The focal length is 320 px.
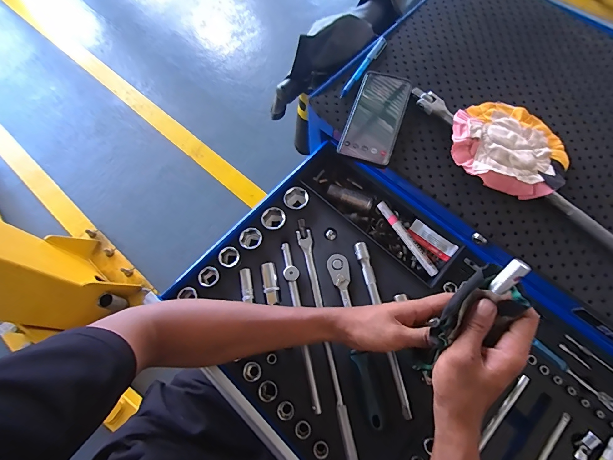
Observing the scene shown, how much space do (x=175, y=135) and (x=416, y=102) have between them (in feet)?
4.480

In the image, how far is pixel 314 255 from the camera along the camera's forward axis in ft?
1.666

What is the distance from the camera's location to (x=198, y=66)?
1794 millimetres

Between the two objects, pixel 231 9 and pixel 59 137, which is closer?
pixel 59 137

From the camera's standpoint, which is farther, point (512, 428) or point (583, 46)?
point (583, 46)

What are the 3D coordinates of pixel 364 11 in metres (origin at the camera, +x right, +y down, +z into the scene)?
(0.112, -0.428, 0.627)

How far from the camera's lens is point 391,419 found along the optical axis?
427mm

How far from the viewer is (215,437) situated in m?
0.439

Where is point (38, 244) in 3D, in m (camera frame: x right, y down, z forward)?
(-0.881, 0.049, 1.056)

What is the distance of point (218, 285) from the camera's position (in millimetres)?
481

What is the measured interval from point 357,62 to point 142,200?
1.259 m

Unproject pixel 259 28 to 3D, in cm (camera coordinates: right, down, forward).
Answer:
(-28.9, -124.6, 198.7)

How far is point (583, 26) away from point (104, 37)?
2209 millimetres

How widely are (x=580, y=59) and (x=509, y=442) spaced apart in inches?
23.10

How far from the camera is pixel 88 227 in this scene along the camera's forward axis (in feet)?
4.506

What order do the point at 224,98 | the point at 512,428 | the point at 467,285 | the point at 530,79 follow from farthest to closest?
1. the point at 224,98
2. the point at 530,79
3. the point at 512,428
4. the point at 467,285

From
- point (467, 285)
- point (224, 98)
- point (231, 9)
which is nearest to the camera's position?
point (467, 285)

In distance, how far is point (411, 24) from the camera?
0.564 meters

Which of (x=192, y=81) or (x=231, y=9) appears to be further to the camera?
(x=231, y=9)

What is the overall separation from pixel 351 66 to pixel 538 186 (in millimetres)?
334

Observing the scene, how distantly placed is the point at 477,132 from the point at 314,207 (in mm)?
262

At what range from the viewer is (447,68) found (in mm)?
520

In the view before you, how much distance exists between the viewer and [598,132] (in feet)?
1.532
